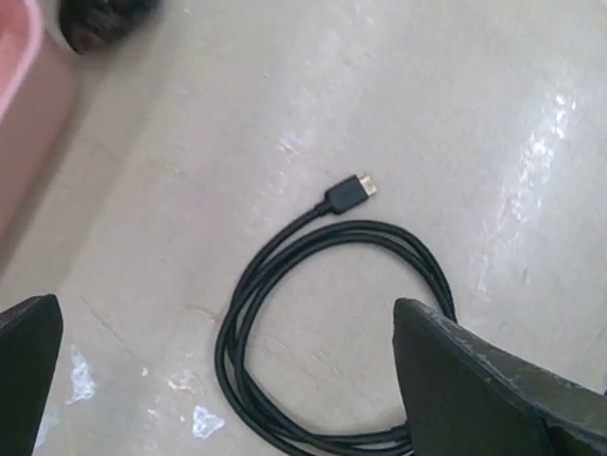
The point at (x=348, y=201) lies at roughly 31.9cm from the camera.
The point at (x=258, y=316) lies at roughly 31.9cm from the camera.
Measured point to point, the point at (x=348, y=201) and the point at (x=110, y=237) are 13.0cm apart.
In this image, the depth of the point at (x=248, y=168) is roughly 32.2cm.
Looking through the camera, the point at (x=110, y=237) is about 31.5cm away.
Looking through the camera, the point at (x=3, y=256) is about 31.1cm away.
